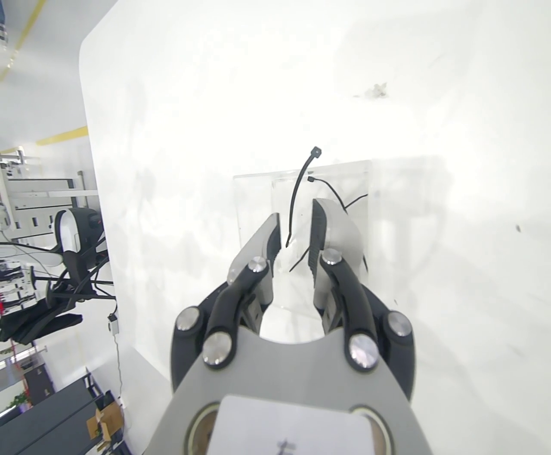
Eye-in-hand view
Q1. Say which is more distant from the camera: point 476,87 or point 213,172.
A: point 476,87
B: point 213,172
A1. B

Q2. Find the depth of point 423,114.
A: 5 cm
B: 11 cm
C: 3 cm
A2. B

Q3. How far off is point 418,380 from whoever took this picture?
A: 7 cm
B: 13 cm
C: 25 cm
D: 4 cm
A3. B

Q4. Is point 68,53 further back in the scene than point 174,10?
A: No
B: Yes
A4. B

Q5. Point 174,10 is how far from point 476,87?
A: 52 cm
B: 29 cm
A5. B

